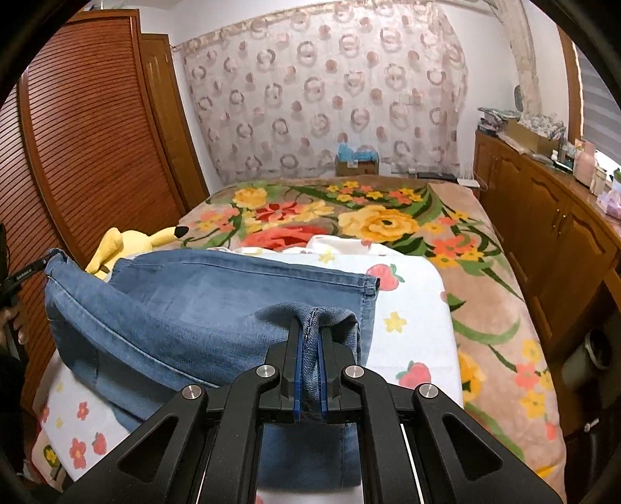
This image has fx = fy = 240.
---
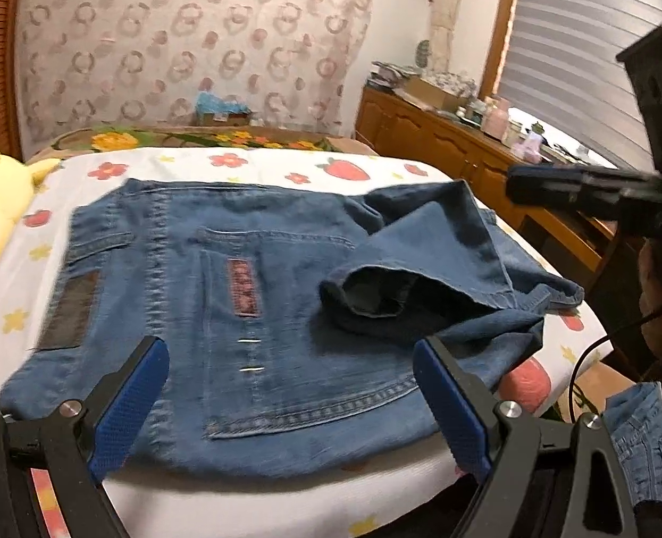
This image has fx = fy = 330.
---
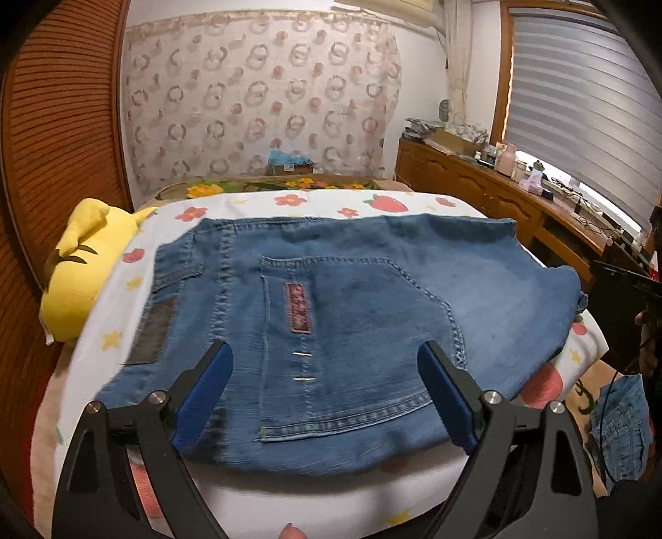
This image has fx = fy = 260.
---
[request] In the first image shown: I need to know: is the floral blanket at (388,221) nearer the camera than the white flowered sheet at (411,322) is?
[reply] No
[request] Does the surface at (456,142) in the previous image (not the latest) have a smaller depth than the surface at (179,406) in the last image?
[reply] No
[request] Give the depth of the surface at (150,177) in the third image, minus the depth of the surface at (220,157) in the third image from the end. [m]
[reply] -0.36
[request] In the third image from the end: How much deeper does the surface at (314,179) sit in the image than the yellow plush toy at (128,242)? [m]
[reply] 0.53
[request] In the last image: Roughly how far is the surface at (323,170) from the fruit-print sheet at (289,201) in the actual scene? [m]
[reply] 1.80
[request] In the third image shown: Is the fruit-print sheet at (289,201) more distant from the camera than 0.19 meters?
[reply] Yes
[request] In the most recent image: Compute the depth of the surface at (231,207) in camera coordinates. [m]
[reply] 0.38
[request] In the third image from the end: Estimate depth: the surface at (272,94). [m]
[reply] 1.53
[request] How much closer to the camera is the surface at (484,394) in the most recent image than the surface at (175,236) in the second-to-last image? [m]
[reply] 0.15
